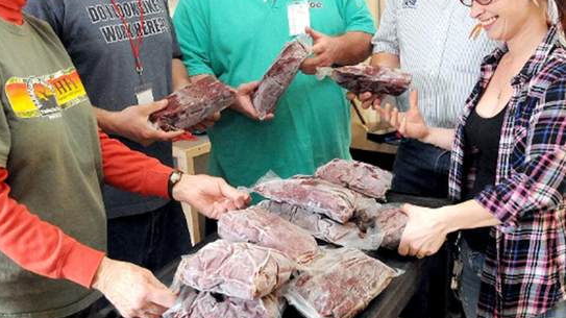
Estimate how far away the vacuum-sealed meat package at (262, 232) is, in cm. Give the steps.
Edge pixels: (220, 216), (319, 250)
Real span ≈ 22.2 cm
Span in pixels = √((319 - 220)² + (250 - 216)²) = 105 px
Focal length ≈ 580 px
Distance from the camera = focal length · real span / span in pixels = 580 · 22.2 / 105 = 122.6 cm
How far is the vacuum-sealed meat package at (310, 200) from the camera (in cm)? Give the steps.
Edge pixels: (255, 184), (352, 217)
Real span ≈ 24.8 cm
Span in pixels = √((352 - 255)² + (217 - 184)²) = 102 px
Distance from the camera = focal length · real span / span in pixels = 580 · 24.8 / 102 = 141.0 cm
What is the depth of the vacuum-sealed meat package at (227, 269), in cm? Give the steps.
Edge pixels: (182, 258), (289, 279)
Real span ≈ 19.4 cm
Span in pixels = √((289 - 182)² + (279 - 258)²) = 109 px
Distance from the camera = focal length · real span / span in pixels = 580 · 19.4 / 109 = 103.2 cm
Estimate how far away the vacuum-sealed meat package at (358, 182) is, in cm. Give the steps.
Edge pixels: (324, 164), (390, 189)
Real span ≈ 19.1 cm
Span in pixels = √((390 - 324)² + (189 - 164)²) = 71 px
Distance from the camera = focal length · real span / span in pixels = 580 · 19.1 / 71 = 156.0 cm
